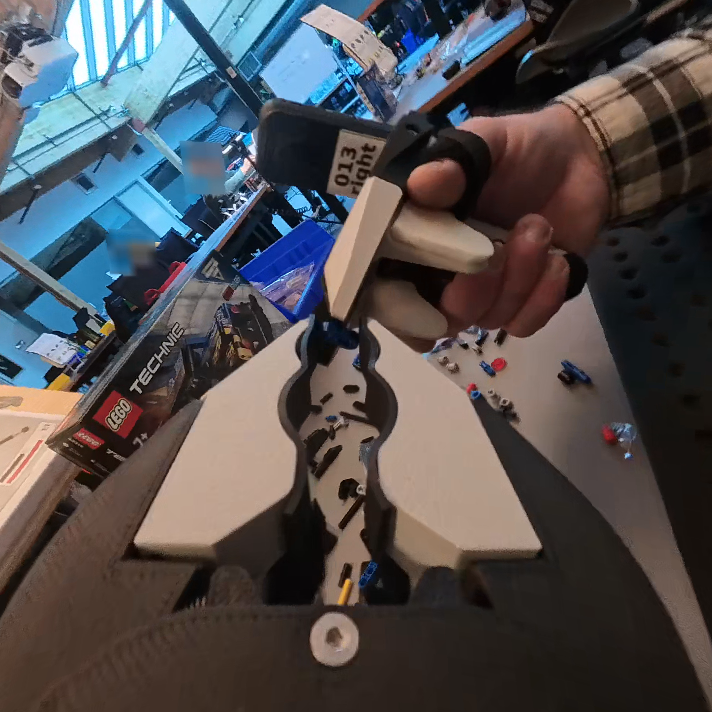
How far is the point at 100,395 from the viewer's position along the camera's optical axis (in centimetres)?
30.2

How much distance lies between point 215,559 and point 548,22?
192.6 centimetres

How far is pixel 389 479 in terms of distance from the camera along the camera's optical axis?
7.4 centimetres

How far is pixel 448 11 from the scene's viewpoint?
2714 millimetres

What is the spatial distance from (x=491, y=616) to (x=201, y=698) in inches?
1.42

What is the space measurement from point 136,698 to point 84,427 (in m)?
0.30

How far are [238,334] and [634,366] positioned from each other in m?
0.36

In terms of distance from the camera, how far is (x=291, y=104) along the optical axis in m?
0.23

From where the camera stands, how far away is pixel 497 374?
1.041 ft

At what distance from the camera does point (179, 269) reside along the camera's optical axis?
3.06 m

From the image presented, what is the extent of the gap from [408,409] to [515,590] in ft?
0.14

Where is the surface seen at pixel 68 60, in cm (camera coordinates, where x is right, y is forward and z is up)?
(-270.9, 366.7, 274.5)

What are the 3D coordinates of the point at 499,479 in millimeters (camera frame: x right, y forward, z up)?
(27, 75, -24)

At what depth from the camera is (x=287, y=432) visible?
0.09 meters

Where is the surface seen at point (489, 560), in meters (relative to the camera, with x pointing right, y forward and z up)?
(0.021, 0.062, -0.032)

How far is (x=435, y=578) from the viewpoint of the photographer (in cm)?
5.8

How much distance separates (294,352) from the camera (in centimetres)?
11.2
